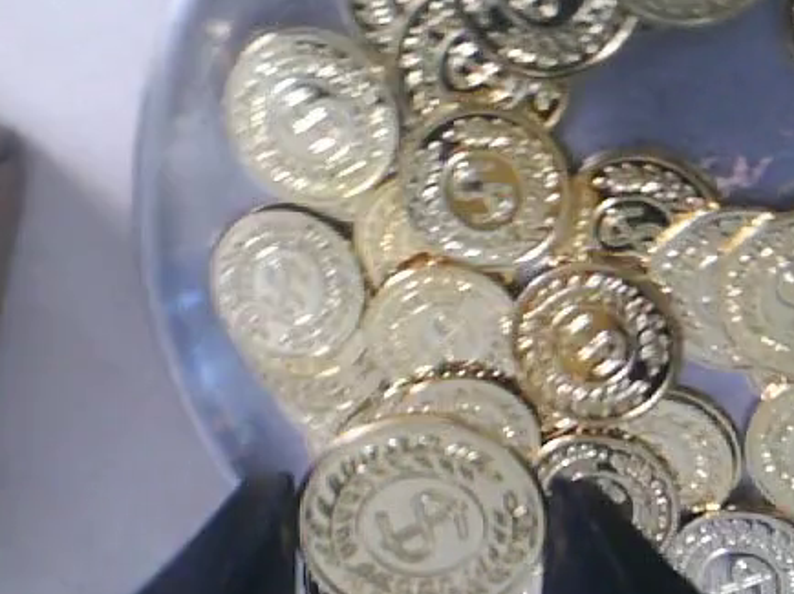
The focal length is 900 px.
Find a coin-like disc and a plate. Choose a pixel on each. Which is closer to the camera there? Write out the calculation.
Coin-like disc: pixel (421, 518), depth ≈ 12.2 cm
Plate: pixel (674, 88), depth ≈ 16.5 cm
Depths: 12.2 < 16.5
Closer: coin-like disc
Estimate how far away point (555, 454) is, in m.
0.199
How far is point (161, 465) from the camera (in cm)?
23.6
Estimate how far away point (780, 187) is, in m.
0.168
